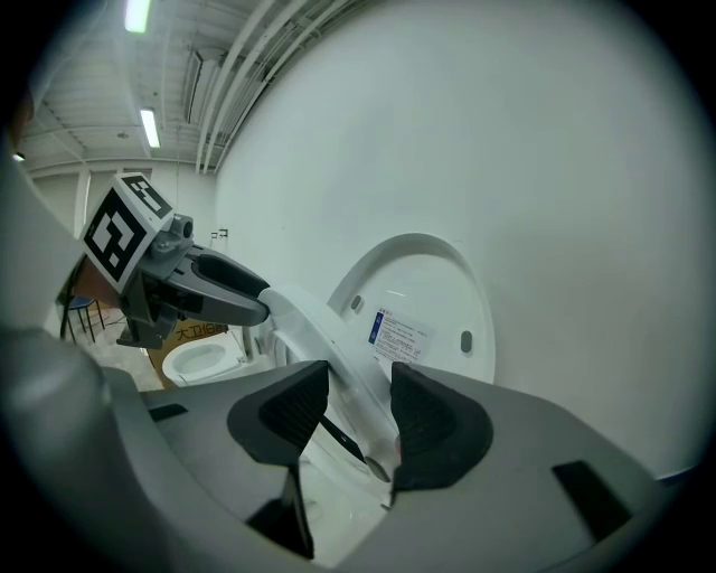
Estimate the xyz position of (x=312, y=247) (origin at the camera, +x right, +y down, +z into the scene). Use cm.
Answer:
(-18.8, -14.4, 66.8)

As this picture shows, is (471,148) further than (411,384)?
Yes

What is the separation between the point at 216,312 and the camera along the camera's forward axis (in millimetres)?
124

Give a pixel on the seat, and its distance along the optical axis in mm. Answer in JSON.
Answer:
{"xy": [331, 341], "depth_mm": 104}

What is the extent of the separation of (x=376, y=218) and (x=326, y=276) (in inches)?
11.27

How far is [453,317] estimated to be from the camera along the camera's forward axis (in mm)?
301

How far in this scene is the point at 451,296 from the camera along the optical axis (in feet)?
1.02

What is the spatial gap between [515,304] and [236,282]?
494 millimetres

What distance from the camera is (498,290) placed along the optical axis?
0.30m

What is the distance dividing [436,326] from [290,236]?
29.31 inches

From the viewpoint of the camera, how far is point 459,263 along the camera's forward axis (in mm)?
301

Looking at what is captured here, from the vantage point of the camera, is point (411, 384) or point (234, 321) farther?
point (234, 321)

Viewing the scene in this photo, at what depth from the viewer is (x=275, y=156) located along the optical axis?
0.87 meters

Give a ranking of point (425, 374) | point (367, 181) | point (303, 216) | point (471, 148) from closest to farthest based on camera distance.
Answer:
point (425, 374)
point (471, 148)
point (367, 181)
point (303, 216)

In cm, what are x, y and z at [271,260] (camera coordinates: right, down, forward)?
(-52.1, -13.7, 93.5)

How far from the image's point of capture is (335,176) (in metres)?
0.56

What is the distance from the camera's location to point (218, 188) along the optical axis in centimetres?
238.6

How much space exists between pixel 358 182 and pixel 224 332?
1123 mm
